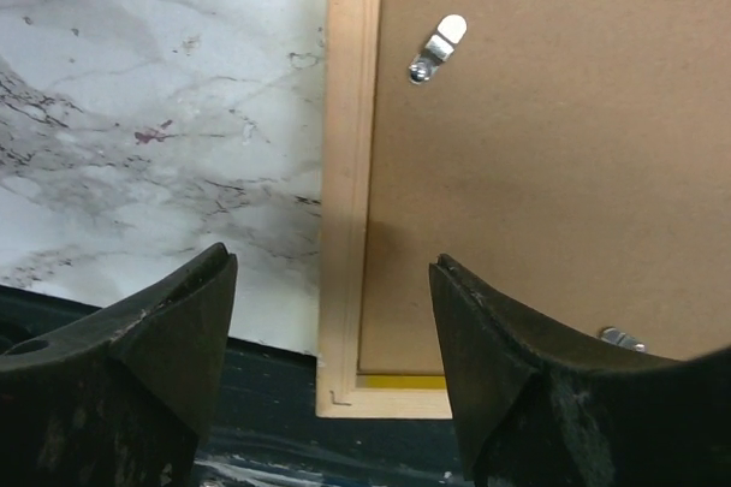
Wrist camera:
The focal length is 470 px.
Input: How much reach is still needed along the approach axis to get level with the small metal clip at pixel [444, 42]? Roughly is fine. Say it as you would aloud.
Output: Fifty-one millimetres
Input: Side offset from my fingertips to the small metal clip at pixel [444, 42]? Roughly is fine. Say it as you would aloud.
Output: Right: thirty-five millimetres
